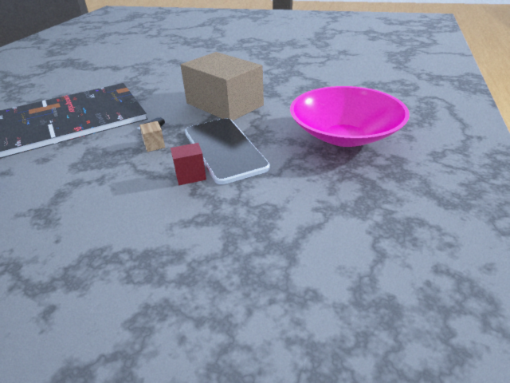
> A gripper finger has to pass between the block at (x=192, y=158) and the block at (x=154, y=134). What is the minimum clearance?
65 mm
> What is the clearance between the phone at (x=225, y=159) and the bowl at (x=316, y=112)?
58 mm
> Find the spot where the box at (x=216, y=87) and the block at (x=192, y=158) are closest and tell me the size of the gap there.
121 mm
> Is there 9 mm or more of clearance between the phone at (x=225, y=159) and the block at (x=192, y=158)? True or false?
false
